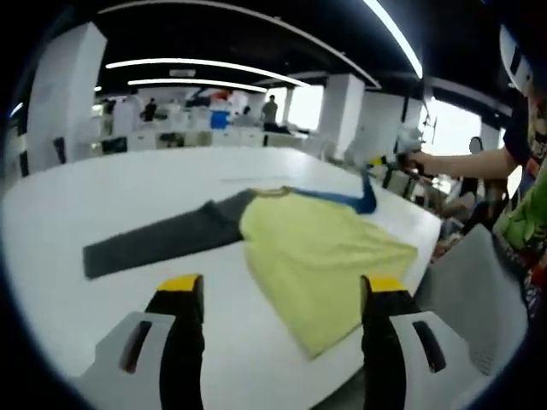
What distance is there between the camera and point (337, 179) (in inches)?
32.19

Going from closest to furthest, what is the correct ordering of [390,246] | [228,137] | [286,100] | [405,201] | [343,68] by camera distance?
1. [390,246]
2. [405,201]
3. [228,137]
4. [343,68]
5. [286,100]

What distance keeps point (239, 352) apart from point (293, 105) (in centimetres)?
638.9

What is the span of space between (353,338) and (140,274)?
310 millimetres

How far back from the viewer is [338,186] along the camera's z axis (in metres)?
0.725

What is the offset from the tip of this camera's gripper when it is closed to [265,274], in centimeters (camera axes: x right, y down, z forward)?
(-2.0, 5.9, 13.4)

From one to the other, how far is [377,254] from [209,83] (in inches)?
264.88

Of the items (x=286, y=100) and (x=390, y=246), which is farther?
(x=286, y=100)

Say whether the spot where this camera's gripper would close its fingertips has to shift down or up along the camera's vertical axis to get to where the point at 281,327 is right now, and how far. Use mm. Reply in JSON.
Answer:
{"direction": "down", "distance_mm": 101}

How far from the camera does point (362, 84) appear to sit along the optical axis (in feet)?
12.502

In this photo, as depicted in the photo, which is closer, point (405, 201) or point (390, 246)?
point (390, 246)

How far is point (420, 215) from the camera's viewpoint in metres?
0.590

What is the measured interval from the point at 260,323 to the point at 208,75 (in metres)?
6.829

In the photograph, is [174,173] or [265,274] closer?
[265,274]

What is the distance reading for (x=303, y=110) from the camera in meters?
5.231

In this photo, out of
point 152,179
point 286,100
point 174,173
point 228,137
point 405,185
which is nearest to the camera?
point 152,179

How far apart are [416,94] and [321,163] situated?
4584mm

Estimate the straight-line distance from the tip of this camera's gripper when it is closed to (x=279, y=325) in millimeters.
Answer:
117

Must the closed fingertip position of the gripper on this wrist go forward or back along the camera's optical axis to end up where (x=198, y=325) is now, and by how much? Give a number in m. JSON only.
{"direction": "back", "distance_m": 0.055}

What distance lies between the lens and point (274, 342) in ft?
0.530

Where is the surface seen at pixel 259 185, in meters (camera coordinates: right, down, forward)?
(-0.068, -0.052, 0.586)

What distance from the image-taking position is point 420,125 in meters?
3.253

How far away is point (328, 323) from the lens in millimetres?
191

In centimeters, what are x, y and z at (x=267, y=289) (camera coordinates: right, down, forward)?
(-1.8, 12.3, 23.5)

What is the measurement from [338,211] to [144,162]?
0.824m

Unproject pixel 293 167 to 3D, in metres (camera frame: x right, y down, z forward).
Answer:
(0.064, -0.166, 0.878)

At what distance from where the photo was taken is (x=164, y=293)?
7.7 centimetres
